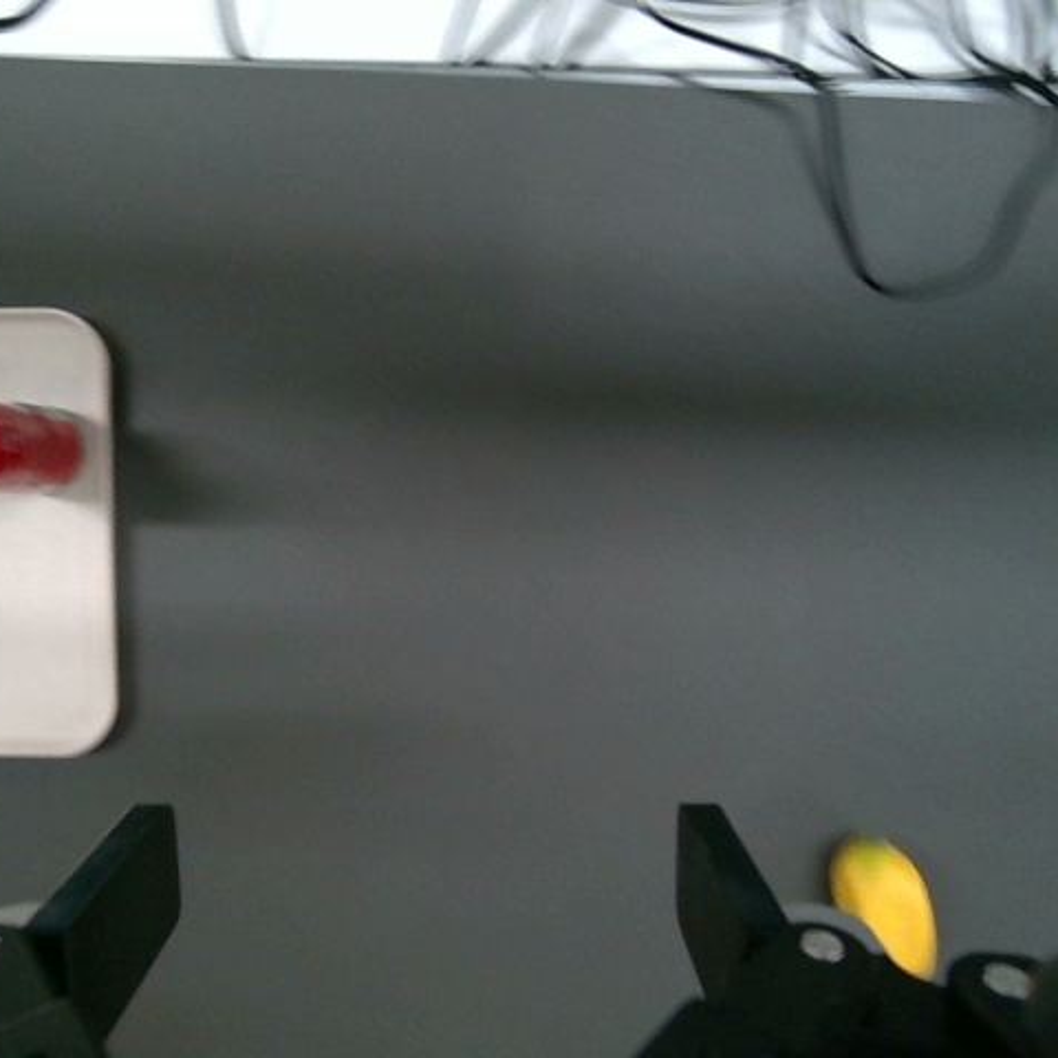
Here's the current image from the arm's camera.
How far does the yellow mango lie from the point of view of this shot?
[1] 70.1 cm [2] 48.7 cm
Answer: 2
